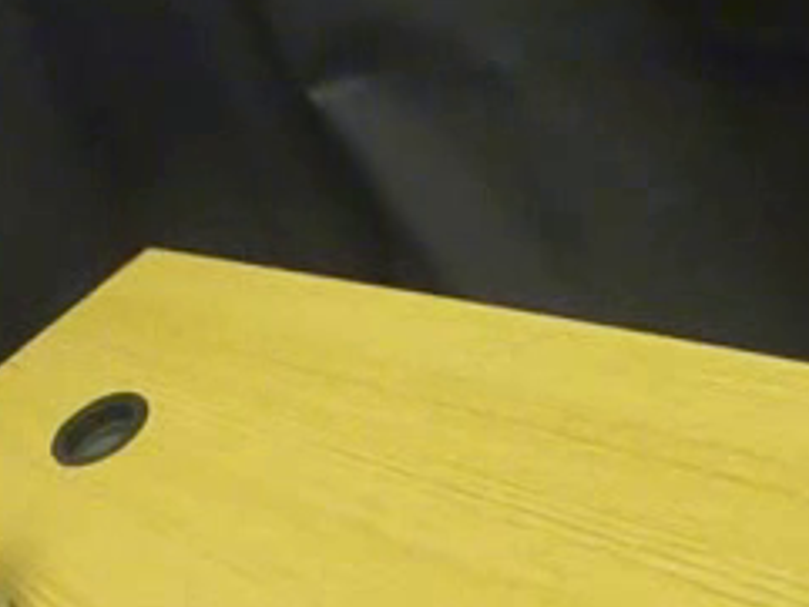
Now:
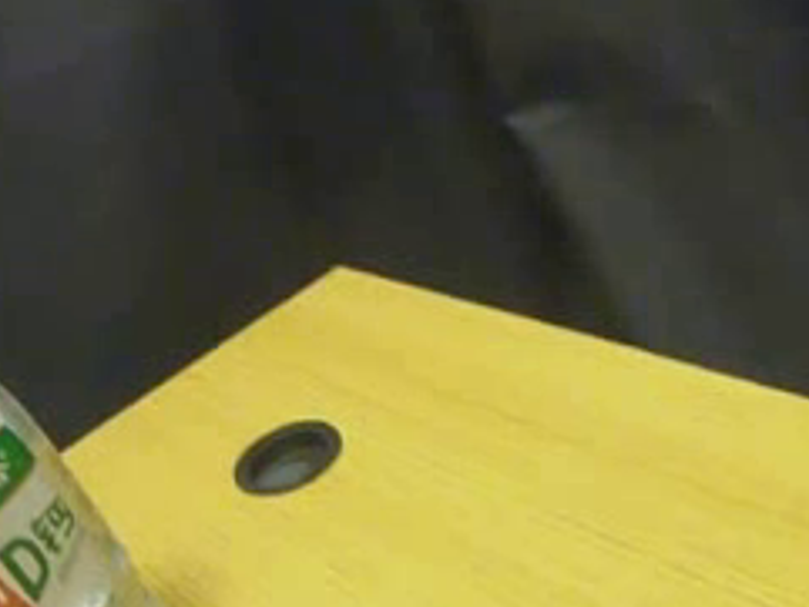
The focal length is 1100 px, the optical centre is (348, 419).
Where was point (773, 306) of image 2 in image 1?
[587, 254]
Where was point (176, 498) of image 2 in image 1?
[1, 480]
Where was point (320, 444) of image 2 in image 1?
[130, 413]
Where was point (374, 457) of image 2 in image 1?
[178, 419]
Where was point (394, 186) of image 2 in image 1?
[199, 167]
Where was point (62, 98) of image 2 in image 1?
out of view
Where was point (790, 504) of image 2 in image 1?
[558, 422]
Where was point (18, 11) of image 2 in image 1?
out of view
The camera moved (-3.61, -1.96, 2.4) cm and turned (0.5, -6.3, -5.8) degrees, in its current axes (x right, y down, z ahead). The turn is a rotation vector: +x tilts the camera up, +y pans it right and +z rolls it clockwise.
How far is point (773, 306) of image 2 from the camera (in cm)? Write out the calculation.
Match in image 1: (587, 254)
Lens distortion: too large to triangulate
Estimated depth ≈ 88.7 cm
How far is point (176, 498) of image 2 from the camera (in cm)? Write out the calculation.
Match in image 1: (1, 480)
Lens distortion: too large to triangulate
Estimated depth ≈ 55.0 cm
